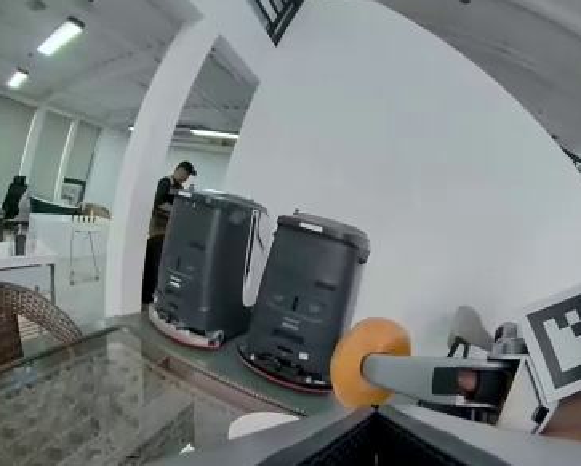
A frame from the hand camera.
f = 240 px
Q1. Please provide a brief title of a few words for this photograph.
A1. Two Dark Bins Beside a White Wall

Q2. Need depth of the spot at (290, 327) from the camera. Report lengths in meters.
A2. 1.31 m

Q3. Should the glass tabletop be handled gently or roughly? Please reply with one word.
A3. Gently

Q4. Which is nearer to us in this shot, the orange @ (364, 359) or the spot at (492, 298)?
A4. the orange @ (364, 359)

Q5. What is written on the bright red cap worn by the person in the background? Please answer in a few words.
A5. The cap is black, not red.

